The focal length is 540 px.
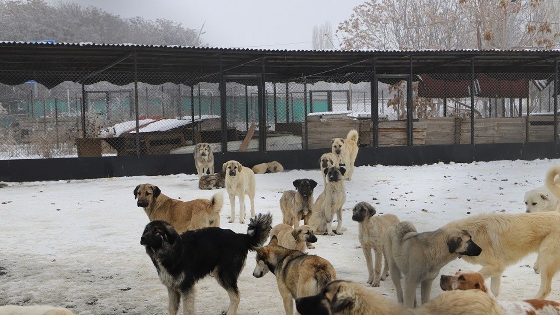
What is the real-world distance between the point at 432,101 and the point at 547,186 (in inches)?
938

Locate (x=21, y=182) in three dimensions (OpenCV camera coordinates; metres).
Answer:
(-6.73, 0.65, 14.13)

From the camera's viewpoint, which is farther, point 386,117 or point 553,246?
point 386,117

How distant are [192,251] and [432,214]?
509 cm

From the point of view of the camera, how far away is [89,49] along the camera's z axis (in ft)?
46.1

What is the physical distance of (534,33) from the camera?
3109 centimetres

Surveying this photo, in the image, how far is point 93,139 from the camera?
659 inches

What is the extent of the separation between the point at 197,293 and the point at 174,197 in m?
6.12

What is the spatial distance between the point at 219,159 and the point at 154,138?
11.9ft

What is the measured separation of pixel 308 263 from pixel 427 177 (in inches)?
391

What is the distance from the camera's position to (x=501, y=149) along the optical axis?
17.6 metres

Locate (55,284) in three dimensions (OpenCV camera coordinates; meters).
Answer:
(-2.22, 1.26, 5.37)

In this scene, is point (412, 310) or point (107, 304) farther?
point (107, 304)

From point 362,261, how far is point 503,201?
14.6 feet

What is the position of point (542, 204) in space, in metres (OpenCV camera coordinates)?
(3.00, 0.54, 6.20)

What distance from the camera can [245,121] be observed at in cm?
2528

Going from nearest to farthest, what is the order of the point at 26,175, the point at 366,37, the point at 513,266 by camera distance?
the point at 513,266
the point at 26,175
the point at 366,37

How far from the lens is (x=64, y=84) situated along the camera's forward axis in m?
40.8

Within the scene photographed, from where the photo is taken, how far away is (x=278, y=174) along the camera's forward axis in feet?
48.6

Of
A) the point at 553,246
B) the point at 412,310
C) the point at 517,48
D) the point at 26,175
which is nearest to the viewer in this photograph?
the point at 412,310

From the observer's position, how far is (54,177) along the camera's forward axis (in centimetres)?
1438

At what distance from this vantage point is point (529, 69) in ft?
69.3

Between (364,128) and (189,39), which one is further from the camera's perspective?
(189,39)
